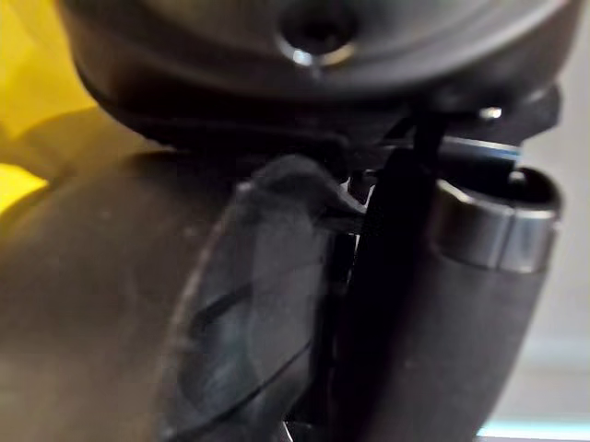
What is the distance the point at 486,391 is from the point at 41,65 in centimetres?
17.6

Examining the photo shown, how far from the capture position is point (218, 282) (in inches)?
2.14

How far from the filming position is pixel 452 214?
3.9 centimetres

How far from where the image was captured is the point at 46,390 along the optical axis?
0.04 metres

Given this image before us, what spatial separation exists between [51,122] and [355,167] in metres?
0.10

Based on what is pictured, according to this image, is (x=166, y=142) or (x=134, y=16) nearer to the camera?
(x=134, y=16)

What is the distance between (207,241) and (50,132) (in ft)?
0.25

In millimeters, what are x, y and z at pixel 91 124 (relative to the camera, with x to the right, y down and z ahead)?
(-68, -35, 87)

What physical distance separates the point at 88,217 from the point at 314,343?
65 millimetres

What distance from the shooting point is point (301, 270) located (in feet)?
0.23

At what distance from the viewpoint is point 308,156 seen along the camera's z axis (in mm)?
58

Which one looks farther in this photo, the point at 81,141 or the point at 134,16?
the point at 81,141

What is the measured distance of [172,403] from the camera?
60 mm

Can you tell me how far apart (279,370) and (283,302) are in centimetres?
2.0

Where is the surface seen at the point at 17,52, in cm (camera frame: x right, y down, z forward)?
(-11.3, -7.2, 10.3)

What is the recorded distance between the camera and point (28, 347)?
4.4 cm

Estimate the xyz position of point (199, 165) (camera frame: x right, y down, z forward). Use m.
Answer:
(-0.026, -0.017, 0.066)

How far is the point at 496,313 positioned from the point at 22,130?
0.501 feet

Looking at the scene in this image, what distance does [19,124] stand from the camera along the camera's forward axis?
3.88 inches

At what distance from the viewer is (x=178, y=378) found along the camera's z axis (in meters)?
0.06
